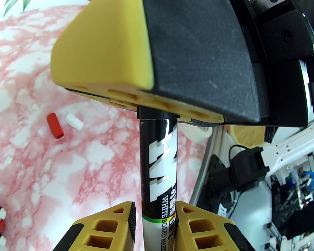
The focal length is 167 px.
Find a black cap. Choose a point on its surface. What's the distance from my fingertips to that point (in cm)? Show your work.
Where the fingertips would meet: at (143, 202), depth ≈ 9.2 cm
Black cap: at (157, 114), depth ≈ 5.5 cm
Ahead = object depth - fingertip depth = 5.5 - 9.2 = -3.7 cm
Right of the fingertips ≈ 0.7 cm
Down from the fingertips ≈ -5.0 cm
Distance = sqrt(ahead^2 + right^2 + down^2) = sqrt((-3.7)^2 + 0.7^2 + (-5.0)^2) = 6.3 cm
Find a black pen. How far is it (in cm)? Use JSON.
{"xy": [157, 159], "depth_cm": 5.8}
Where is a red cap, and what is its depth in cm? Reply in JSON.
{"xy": [55, 122], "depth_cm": 21.4}
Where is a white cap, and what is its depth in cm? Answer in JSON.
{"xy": [73, 121], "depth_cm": 23.7}
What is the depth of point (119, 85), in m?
0.036
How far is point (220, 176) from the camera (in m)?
0.354
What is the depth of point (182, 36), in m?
0.034
